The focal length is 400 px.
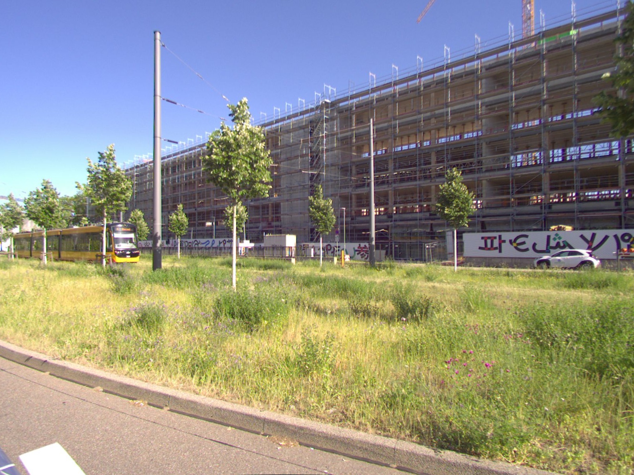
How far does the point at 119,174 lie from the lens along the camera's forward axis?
17.8 metres

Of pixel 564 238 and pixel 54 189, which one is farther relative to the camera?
pixel 564 238

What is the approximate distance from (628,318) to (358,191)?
47.0 m

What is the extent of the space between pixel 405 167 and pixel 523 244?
22537mm

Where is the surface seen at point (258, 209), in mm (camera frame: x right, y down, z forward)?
(-10111, -4778, 67983)

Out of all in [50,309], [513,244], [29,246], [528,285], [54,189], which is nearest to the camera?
[50,309]

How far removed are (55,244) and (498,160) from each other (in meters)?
47.4

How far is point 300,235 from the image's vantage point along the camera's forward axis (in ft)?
190

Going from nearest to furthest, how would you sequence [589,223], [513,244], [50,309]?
[50,309], [513,244], [589,223]

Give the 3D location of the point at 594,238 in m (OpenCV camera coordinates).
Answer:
(19.85, 0.04, 29.93)

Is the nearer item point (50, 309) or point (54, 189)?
point (50, 309)

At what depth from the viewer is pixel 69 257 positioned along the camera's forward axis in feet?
114

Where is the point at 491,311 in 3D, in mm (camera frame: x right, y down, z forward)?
(3808, 1586, 9000)

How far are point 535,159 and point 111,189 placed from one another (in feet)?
121

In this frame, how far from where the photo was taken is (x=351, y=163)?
167 feet

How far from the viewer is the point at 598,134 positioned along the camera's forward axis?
130ft

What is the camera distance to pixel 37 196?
2451cm

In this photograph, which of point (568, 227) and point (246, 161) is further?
point (568, 227)

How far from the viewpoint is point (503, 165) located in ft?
133

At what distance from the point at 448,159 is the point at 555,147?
10.7m

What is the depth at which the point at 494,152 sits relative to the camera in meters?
43.9

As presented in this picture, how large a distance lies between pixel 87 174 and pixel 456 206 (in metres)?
19.2

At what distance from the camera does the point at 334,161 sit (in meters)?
54.2
